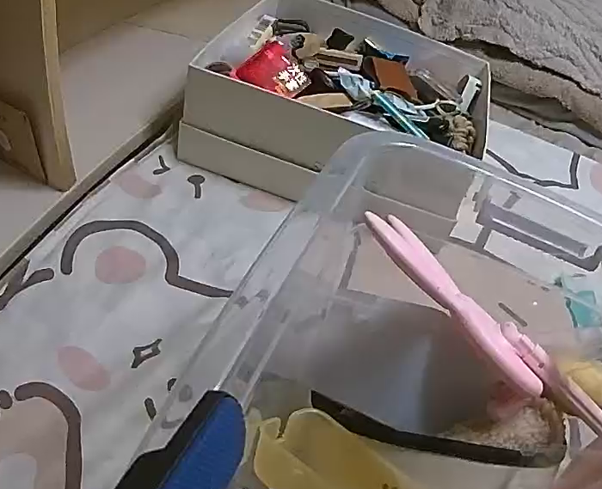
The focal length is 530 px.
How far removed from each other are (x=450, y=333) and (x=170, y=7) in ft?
2.56

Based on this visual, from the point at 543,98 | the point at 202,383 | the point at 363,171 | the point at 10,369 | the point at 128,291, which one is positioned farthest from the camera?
the point at 543,98

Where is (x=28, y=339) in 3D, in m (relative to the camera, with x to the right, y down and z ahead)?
(-0.220, 0.071, 0.376)

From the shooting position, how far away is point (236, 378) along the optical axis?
0.585 ft

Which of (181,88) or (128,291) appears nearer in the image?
(128,291)

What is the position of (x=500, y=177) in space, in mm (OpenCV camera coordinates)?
(121, -42, 307)

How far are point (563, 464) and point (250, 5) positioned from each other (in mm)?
838

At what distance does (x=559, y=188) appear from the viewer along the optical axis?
0.66m

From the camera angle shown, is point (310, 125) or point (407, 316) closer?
point (407, 316)

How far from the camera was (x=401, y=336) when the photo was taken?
28.5cm

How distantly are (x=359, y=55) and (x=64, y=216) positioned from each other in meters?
0.40

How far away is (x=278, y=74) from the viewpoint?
531 mm

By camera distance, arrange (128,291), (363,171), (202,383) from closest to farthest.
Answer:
(202,383) < (363,171) < (128,291)

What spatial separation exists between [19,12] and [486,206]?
0.39m

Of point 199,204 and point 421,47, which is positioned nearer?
point 199,204

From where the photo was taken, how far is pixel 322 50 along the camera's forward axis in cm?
63.3

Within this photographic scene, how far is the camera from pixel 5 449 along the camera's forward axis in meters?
0.31

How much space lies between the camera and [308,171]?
52.9cm

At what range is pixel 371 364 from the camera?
0.29 meters

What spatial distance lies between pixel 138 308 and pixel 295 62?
0.983 ft

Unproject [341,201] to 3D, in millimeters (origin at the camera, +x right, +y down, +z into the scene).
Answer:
(20, -21, 258)

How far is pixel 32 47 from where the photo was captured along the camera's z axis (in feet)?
1.24

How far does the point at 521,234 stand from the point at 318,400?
0.17 m
